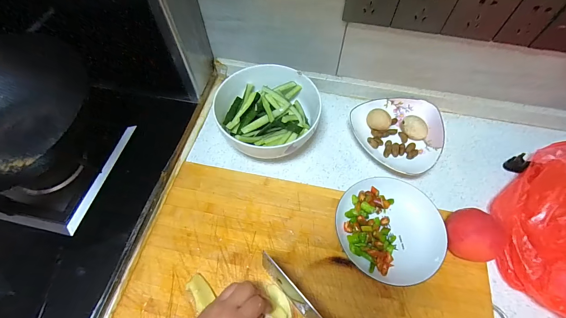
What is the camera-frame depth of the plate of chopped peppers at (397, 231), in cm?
46.3
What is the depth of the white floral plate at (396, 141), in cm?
57.6
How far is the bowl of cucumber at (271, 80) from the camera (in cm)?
56.9
